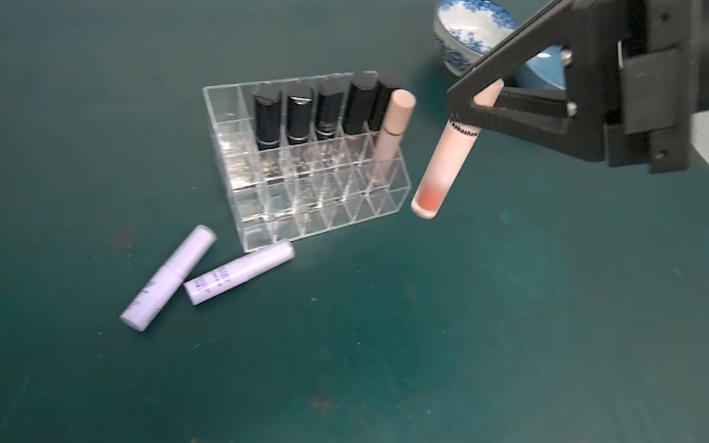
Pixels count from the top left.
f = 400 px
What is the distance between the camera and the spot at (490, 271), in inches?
14.2 in

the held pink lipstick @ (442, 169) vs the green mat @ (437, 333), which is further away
the green mat

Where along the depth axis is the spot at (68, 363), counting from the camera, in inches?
10.3 in

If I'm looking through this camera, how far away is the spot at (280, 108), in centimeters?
27.9 cm

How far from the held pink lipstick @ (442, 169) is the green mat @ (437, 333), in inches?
5.9 in

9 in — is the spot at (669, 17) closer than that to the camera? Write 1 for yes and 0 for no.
1

